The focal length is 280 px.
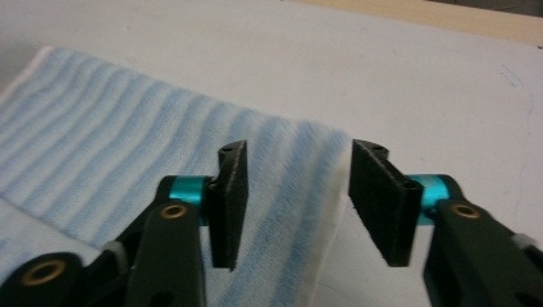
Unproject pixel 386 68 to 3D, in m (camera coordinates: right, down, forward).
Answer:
(0.079, -0.058, 0.191)

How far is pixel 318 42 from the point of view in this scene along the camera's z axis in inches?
8.53

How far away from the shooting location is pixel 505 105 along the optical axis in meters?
0.162

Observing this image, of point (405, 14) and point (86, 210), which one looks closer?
point (86, 210)

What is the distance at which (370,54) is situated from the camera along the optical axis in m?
0.201

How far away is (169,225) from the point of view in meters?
0.062

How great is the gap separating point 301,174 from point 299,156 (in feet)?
0.038

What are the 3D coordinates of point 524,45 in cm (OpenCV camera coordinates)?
(17.2, -7.3, 18.8)

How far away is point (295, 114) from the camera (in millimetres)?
177

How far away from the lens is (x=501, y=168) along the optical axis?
0.140m

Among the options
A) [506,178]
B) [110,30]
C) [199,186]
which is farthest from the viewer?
[110,30]

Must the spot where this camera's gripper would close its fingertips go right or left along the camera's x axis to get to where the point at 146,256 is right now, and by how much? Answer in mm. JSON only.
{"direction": "left", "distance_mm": 33}

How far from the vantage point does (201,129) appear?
0.179 m

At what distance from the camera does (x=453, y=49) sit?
0.194m

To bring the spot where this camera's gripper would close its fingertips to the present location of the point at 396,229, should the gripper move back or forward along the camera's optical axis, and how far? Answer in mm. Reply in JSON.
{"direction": "back", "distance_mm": 40}

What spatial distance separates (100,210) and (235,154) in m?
0.108

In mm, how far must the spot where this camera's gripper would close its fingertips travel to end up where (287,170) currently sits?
42

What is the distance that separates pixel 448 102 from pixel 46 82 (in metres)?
0.303

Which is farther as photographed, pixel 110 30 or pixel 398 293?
pixel 110 30

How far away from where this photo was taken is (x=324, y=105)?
17.8 centimetres

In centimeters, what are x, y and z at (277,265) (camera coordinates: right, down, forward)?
(0.3, 5.1, 12.7)

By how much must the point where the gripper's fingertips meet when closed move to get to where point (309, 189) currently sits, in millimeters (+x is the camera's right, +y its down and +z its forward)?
(11, 13, 34)

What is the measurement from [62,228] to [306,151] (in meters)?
0.140

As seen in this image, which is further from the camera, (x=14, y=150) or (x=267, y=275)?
(x=14, y=150)

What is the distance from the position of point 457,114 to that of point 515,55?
0.232 feet

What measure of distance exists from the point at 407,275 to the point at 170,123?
0.160 metres

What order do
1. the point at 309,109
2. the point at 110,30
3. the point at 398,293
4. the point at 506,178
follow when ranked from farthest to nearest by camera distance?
the point at 110,30 > the point at 309,109 > the point at 506,178 > the point at 398,293
